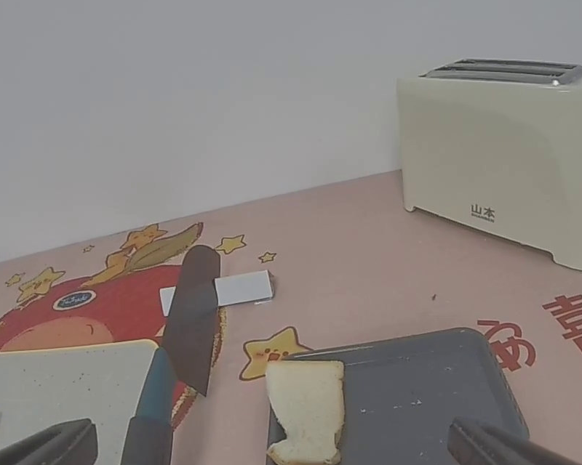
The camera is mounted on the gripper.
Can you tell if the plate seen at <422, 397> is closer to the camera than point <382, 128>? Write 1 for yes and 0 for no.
1
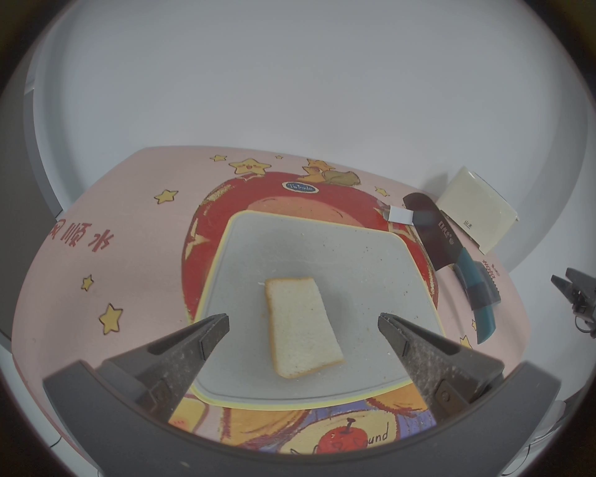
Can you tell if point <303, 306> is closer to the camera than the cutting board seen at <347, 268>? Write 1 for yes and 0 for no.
1
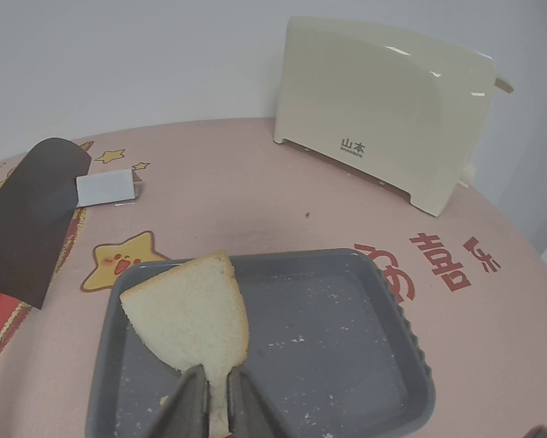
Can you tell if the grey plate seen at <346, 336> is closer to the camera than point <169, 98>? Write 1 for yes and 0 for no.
1
